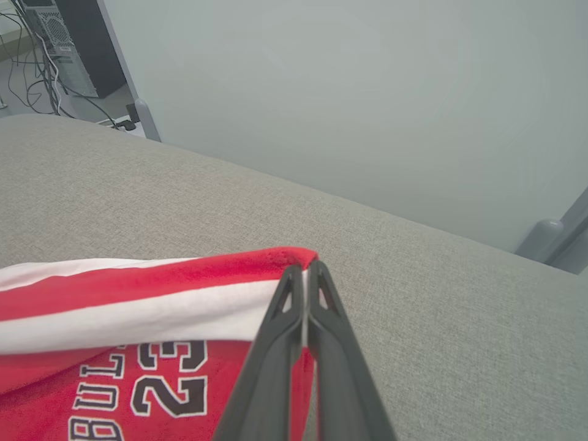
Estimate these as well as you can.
**How far does the camera sit from point [560, 399]?**
Seen from the camera, point [560, 399] lies at a depth of 17.2 centimetres.

**How far off is point [198, 184] from point [132, 180]?**
The direct distance between point [132, 180] and point [198, 184] works out to 7.6 centimetres.

**how about point [6, 95], is it farther than 100 centimetres from the camera**
yes

**camera to point [132, 180] distance pls**
Looking through the camera, point [132, 180] is about 35.2 centimetres away.

